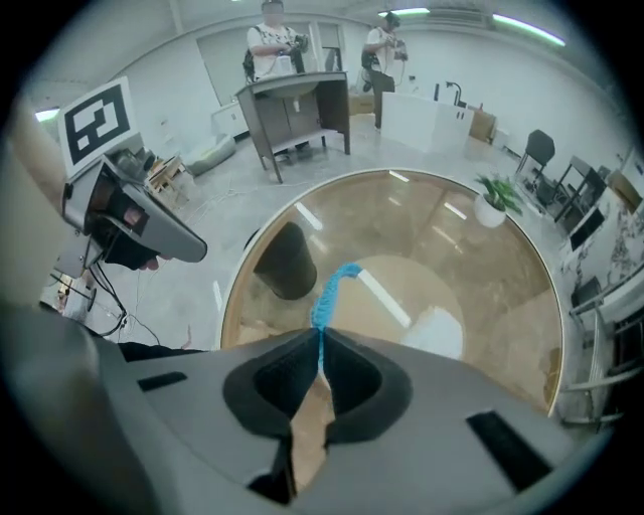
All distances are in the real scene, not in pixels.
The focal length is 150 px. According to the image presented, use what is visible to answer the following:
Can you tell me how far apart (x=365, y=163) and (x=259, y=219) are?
1.002 metres

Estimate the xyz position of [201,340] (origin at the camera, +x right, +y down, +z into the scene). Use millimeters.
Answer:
(-566, 404, 553)

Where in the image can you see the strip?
[331,292]

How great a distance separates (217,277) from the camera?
73.6cm

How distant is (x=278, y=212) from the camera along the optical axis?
26.4 centimetres

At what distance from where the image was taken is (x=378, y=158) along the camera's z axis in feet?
3.968

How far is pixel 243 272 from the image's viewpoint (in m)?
0.211

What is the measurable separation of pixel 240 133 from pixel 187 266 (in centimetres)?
293.7

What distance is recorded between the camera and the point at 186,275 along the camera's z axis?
2.535ft

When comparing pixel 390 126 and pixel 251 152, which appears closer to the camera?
pixel 390 126

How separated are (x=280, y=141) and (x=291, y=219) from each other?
4.692 feet

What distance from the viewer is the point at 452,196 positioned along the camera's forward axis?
0.274 metres

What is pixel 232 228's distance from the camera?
92.9cm

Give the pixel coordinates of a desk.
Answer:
[298, 111]

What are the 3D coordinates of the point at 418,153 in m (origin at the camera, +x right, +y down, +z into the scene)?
(1.011, -1.066, 1.242)

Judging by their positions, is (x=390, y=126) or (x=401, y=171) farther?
(x=390, y=126)

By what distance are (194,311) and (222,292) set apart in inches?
8.08

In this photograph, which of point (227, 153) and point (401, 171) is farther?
point (227, 153)

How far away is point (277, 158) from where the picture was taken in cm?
144.0
